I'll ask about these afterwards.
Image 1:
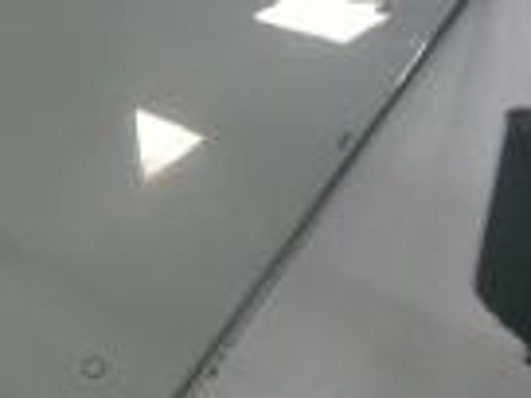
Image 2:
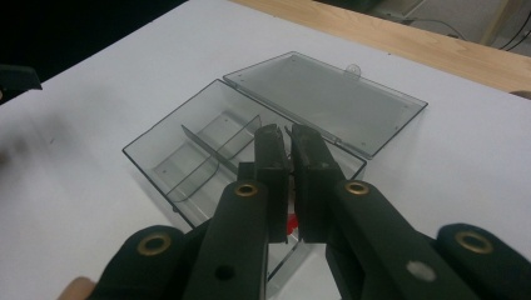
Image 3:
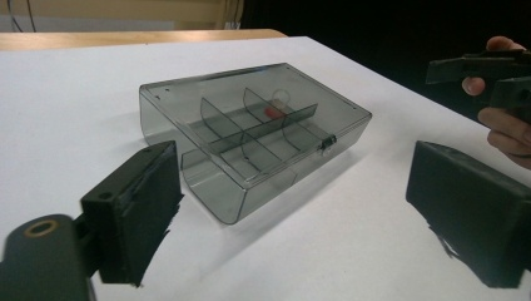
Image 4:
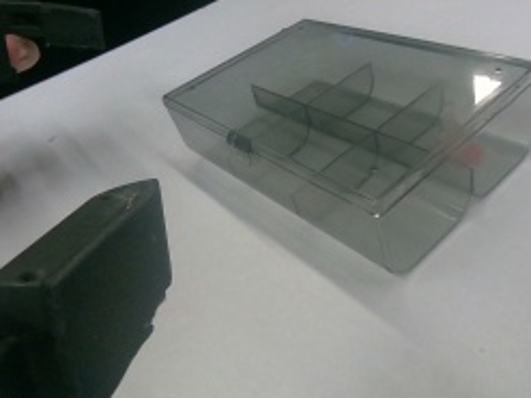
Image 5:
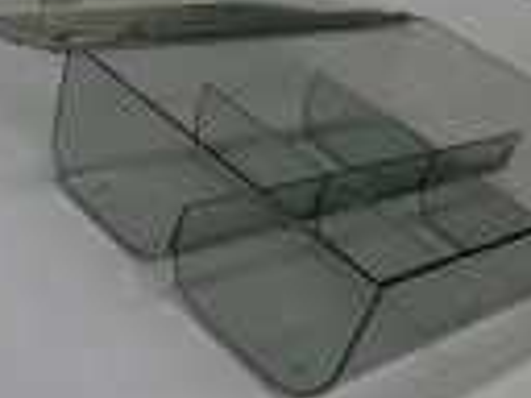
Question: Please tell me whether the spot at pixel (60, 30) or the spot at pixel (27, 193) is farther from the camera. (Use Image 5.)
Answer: The spot at pixel (60, 30)

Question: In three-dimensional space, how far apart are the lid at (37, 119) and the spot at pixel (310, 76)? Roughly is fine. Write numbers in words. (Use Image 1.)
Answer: Six centimetres

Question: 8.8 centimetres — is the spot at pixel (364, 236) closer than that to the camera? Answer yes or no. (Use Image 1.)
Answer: No

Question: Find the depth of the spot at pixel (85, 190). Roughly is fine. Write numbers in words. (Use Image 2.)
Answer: Twenty-nine centimetres

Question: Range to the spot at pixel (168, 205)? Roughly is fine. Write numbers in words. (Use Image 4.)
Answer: Thirty centimetres

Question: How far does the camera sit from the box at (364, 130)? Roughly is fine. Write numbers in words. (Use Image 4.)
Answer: Twenty-five centimetres

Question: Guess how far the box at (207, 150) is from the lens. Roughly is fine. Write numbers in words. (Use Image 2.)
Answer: Twenty-eight centimetres

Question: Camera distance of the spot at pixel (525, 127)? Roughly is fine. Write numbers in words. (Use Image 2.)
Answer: Twenty-five centimetres

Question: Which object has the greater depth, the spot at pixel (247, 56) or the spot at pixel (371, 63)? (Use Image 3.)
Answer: The spot at pixel (371, 63)

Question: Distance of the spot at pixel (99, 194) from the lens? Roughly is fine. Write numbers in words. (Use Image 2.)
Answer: Twenty-eight centimetres

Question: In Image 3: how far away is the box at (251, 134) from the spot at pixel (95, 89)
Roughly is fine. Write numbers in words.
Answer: Seventeen centimetres

